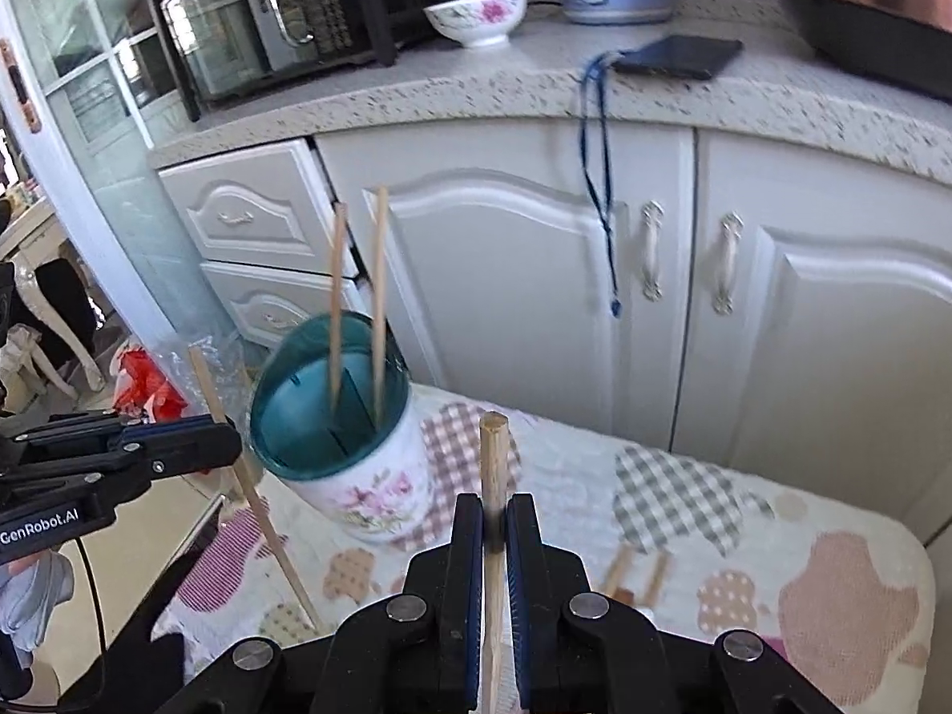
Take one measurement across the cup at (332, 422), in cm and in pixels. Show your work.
Real size ≈ 17.0 cm
Opposite edges: (307, 320), (362, 539)
Apparent size = √((362 − 307)² + (539 − 320)²) = 226 px
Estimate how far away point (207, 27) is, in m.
0.71
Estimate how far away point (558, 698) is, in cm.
6.3
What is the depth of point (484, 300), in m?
0.61
